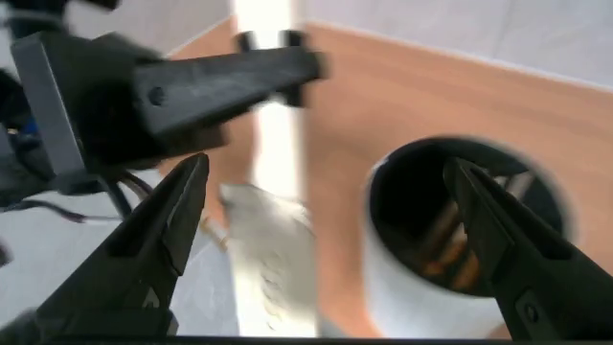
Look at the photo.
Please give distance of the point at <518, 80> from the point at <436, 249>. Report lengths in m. 0.552 m.
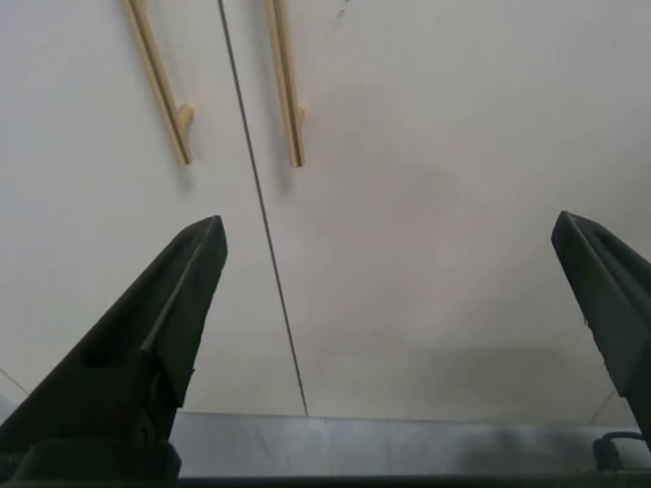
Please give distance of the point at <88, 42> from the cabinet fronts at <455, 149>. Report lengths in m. 0.246 m.
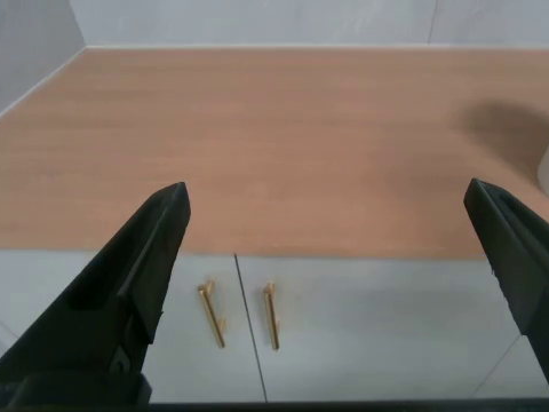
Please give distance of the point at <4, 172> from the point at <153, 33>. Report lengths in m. 0.486 m.
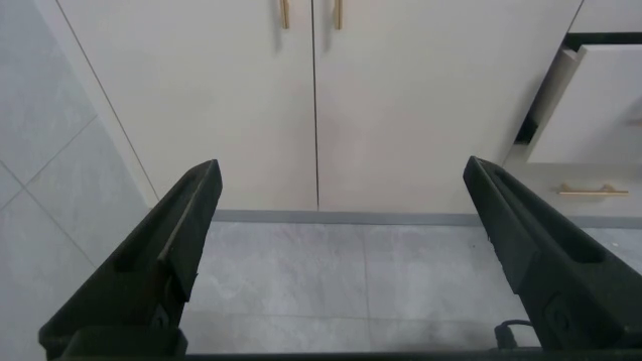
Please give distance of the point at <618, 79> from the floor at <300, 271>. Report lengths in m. 0.761 m.
